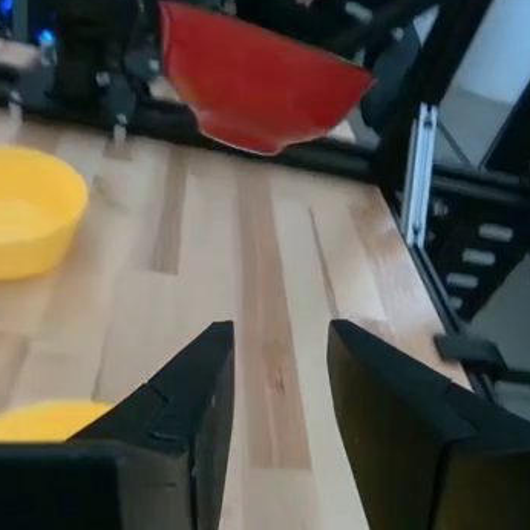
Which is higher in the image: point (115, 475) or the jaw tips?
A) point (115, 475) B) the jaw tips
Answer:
B)
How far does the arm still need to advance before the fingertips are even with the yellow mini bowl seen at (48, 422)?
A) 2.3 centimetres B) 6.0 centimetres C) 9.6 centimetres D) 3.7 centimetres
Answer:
C)
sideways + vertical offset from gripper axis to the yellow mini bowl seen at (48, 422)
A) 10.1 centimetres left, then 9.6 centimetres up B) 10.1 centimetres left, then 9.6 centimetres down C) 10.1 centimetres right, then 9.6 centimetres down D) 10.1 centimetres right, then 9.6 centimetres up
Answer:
B)
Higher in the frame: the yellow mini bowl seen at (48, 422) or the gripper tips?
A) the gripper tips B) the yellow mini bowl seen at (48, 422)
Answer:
A)
